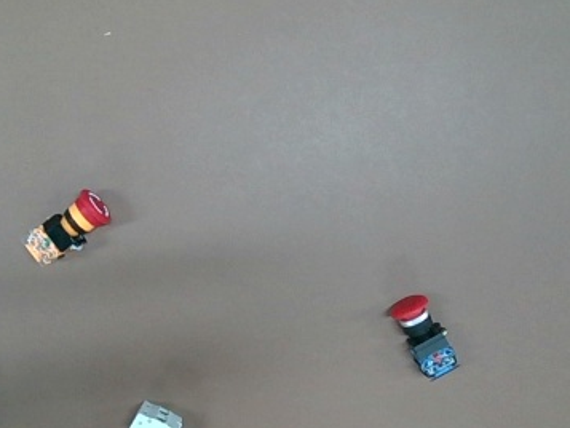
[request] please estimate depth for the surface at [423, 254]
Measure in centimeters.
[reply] 61 centimeters
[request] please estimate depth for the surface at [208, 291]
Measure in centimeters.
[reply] 60 centimeters
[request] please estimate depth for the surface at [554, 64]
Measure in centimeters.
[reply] 61 centimeters
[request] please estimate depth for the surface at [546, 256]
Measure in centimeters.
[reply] 62 centimeters
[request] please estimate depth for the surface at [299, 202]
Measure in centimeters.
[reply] 60 centimeters
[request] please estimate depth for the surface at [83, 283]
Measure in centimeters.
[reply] 60 centimeters
